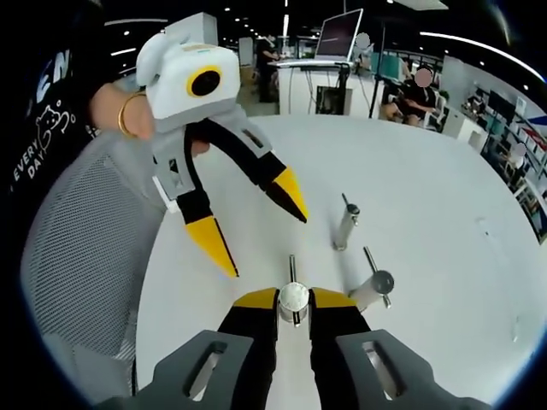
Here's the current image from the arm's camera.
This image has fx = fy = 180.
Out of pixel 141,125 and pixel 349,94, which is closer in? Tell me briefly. It's pixel 141,125.
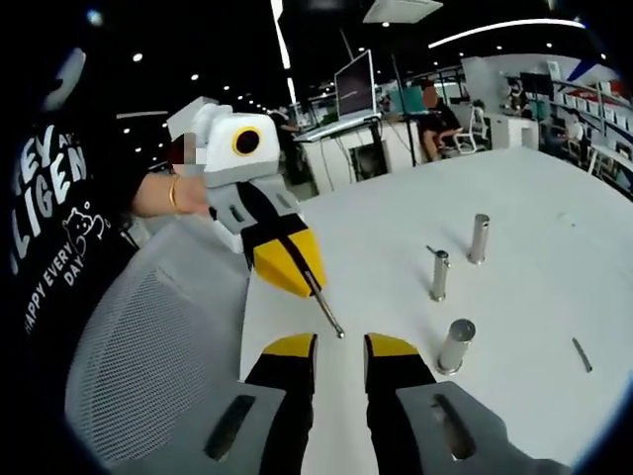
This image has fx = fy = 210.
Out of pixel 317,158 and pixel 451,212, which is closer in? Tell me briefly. It's pixel 451,212.
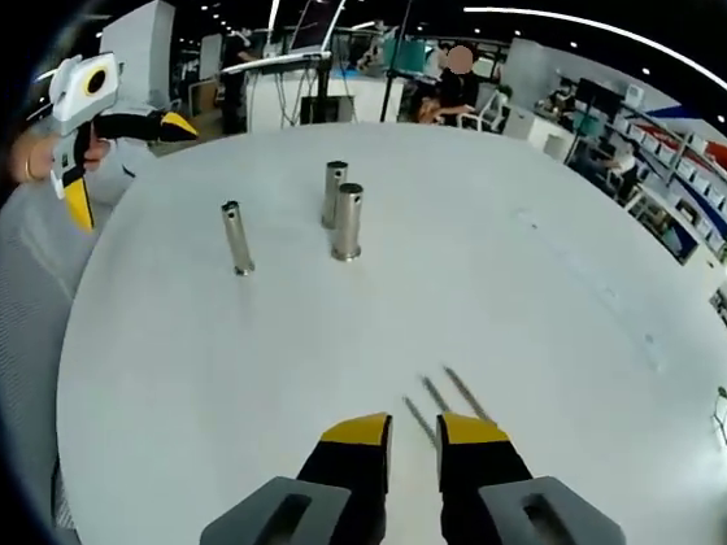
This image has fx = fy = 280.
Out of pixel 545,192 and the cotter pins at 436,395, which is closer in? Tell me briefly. It's the cotter pins at 436,395.
